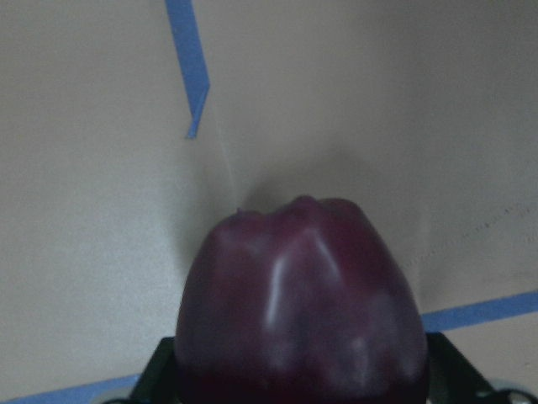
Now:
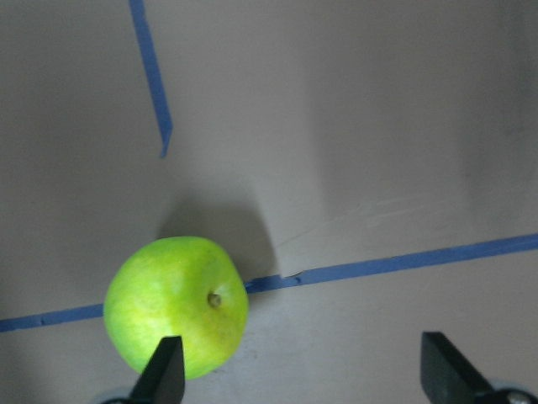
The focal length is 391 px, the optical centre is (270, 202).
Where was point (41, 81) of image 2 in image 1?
out of view
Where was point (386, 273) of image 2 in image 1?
out of view
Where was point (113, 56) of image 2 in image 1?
out of view
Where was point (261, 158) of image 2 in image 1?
[358, 140]
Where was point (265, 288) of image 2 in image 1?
hidden
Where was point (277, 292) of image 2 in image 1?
hidden
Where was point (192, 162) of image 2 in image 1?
[242, 146]
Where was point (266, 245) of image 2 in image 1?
hidden
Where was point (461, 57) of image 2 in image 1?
out of view
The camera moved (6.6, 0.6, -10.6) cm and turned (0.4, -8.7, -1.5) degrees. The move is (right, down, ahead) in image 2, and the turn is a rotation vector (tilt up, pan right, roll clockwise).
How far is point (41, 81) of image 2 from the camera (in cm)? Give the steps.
In image 1: out of view, so can't triangulate
Depth by eye ≈ 27.2 cm
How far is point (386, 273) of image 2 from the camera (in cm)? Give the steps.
In image 1: out of view, so can't triangulate
Depth by eye ≈ 25.5 cm
